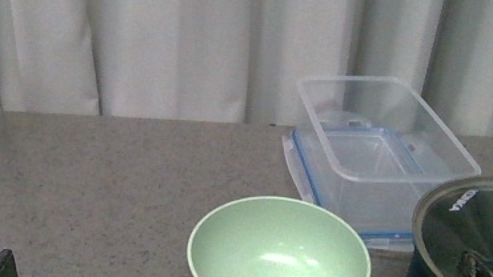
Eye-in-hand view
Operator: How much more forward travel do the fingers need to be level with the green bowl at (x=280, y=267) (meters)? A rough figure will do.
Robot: 0.25 m ahead.
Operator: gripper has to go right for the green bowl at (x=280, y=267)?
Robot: Yes
